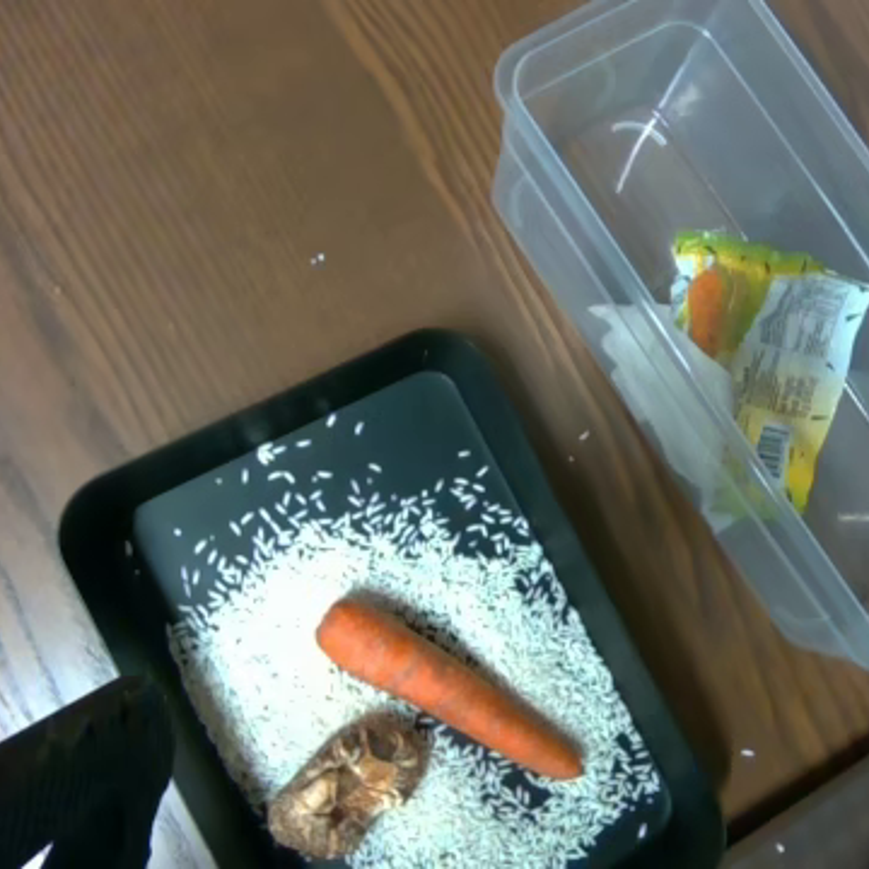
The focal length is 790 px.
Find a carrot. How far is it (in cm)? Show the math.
Pixel: (370, 643)
Edge pixels: (325, 620), (578, 755)
Span in the image = √((578 − 325)² + (755 − 620)²) = 287 px
Physical span ≈ 13.1 cm
Depth = focal length × physical span / span in the image = 790 × 13.1 / 287 = 36.1 cm
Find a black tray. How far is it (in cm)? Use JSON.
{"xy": [133, 590], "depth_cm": 33.7}
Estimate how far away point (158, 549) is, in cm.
34.4
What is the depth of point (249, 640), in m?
0.346
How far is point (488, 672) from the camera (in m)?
0.366
